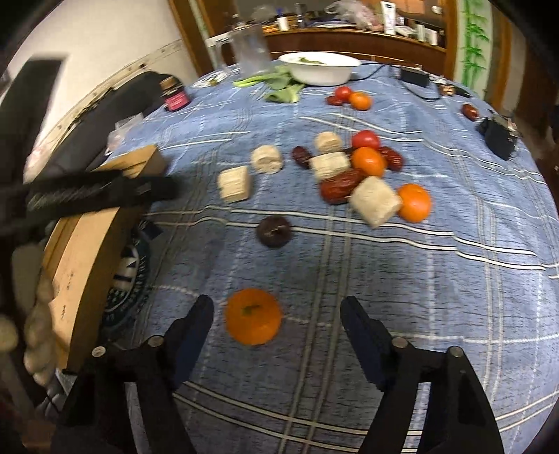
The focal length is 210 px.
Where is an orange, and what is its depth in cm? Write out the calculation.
Pixel: (253, 313)
Endpoints: (225, 316), (282, 316)
Span in pixels = 282 - 225 = 57 px
Actual span ≈ 3.5 cm
Depth = focal length * actual span / span in pixels = 210 * 3.5 / 57 = 12.9 cm
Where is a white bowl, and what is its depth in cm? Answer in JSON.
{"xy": [336, 68], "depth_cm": 26.3}
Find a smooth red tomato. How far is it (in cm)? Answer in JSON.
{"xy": [365, 137], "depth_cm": 19.0}
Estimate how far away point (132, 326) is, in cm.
15.4
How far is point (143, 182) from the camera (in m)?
0.112
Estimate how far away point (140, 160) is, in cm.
26.4
